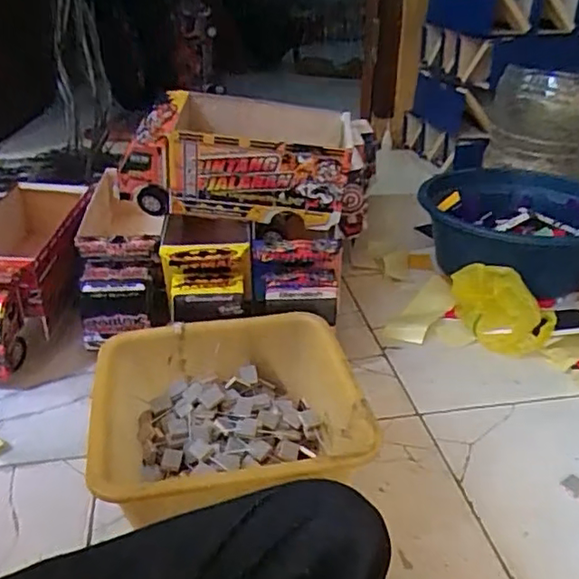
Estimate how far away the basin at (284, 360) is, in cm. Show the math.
Edge pixels: (85, 481), (373, 415)
Real span ≈ 32.5 cm
Apparent span = √((373 - 85)² + (481 - 415)²) = 295 px
Focal length ≈ 600 px
Distance = focal length · real span / apparent span = 600 · 32.5 / 295 = 66.1 cm
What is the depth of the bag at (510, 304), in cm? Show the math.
Edge pixels: (461, 268), (539, 351)
Real span ≈ 17.2 cm
Apparent span = √((539 - 461)² + (351 - 268)²) = 114 px
Distance = focal length · real span / apparent span = 600 · 17.2 / 114 = 90.5 cm
